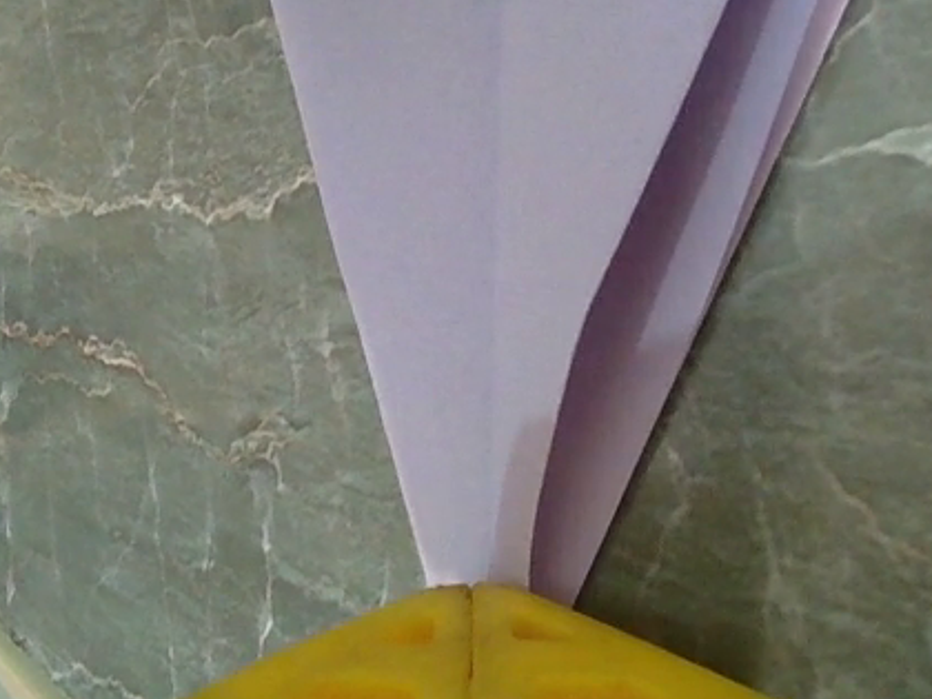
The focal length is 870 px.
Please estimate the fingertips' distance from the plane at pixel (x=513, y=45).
Something like 0.062 meters.
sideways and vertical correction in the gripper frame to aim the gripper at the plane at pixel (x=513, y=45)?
It's 0.003 meters right and 0.058 meters up in the gripper's frame.
